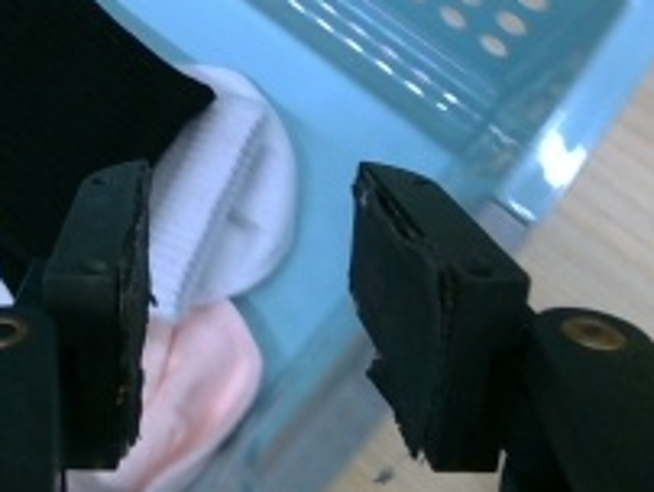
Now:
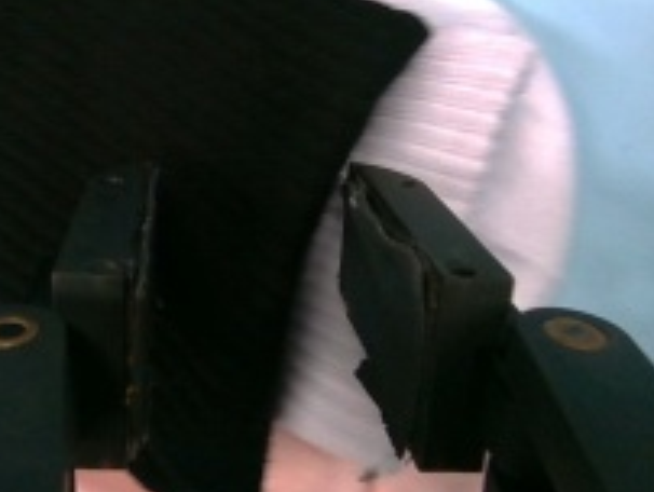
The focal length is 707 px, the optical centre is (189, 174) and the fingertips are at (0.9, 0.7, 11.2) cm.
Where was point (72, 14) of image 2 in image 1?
[39, 67]
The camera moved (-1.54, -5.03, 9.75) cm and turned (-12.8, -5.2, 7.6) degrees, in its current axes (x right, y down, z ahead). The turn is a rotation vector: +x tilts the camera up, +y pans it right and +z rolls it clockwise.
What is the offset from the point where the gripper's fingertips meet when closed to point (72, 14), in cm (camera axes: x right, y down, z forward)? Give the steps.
Same point in image 1: (39, 67)
Lens distortion: small
Corrected for the turn = (39, 67) rotated by (12.8, 5.2, -7.6) degrees = (74, -81)
Parallax in y = -81 - 14 = -95 px
Pixels from centre = -81 - 174 = -255 px
Depth = (focal length * move down - pixels from centre * move ahead) / parallax = (707 * (-5.03) - (-255) * 9.75) / (-95) = (-3556.21 - (-2486.25)) / (-95) = -1069.96 / (-95) = 11.3 cm
Right of the camera = (x - centre x) * depth / focal length = (72 - 189) * 11.3 / 707 = -1.9 cm
Down from the camera = (y - centre y) * depth / focal length = (14 - 174) * 11.3 / 707 = -2.6 cm
Offset = (right, down, depth) - fingertips = (-1.9, -2.6, 11.3) - (0.9, 0.7, 11.2) = (-2.8, -3.3, 0.1) cm
Between the fingers? no
